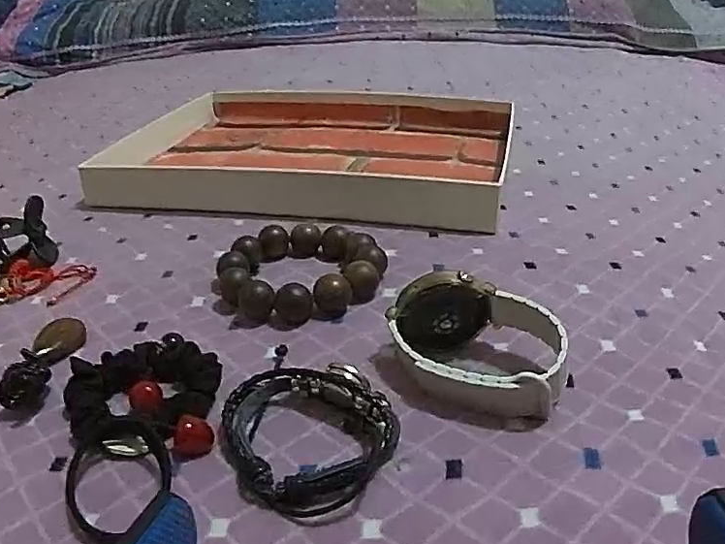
[request] What's your best estimate of how long the white-strap watch is?
A) 8.3 centimetres B) 0.9 centimetres C) 3.9 centimetres D) 1.9 centimetres
[reply] A
[request] Please report the distance between the lens and the white-strap watch.
A) 26.4 centimetres B) 13.9 centimetres
[reply] A
[request] What is the distance between the white-strap watch at pixel (439, 313) and the brick-patterned tray at pixel (337, 156), measured point to point?
A) 16.2 centimetres B) 29.6 centimetres
[reply] B
[request] The brick-patterned tray — depth?
A) 108.6 centimetres B) 497.4 centimetres C) 50.7 centimetres D) 232.4 centimetres
[reply] C
